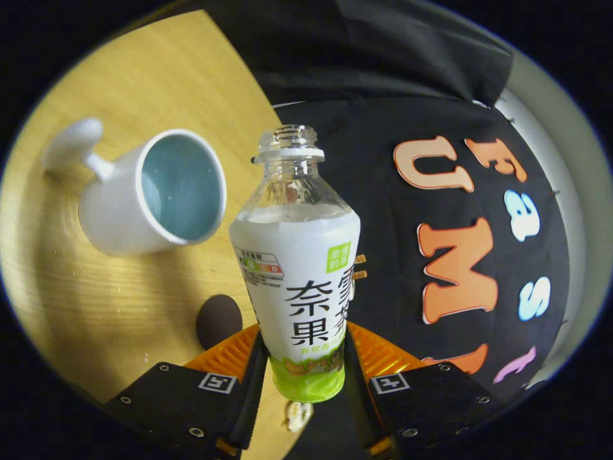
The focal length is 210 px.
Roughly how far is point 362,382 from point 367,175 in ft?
2.387

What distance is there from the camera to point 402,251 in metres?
0.581

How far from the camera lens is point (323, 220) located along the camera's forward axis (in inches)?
2.95

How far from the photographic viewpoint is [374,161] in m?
0.723

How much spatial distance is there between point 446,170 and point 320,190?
0.793m

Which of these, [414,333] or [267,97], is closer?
[414,333]

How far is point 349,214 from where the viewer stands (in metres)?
0.083

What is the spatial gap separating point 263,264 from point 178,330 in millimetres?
203

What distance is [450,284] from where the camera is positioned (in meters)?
0.505

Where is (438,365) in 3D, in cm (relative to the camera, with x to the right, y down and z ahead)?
(5.9, 6.9, 6.3)

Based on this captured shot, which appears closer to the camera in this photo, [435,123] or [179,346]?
[179,346]

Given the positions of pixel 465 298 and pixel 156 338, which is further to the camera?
pixel 465 298

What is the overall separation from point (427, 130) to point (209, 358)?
1.038 m

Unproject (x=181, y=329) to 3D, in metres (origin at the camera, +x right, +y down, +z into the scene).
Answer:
(-0.143, 0.129, 0.189)

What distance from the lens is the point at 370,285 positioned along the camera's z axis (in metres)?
0.574

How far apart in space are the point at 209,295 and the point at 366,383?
9.46 inches

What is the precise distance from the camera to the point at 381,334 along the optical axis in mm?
516

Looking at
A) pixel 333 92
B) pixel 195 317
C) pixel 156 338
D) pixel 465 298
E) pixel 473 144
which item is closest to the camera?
pixel 156 338

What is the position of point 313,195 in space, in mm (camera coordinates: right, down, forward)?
(3, -15, 82)

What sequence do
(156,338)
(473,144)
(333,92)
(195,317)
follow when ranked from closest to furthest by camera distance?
(156,338) → (195,317) → (473,144) → (333,92)

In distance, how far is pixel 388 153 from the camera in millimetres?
723

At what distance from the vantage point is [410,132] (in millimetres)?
741

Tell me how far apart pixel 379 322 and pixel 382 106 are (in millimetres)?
1034
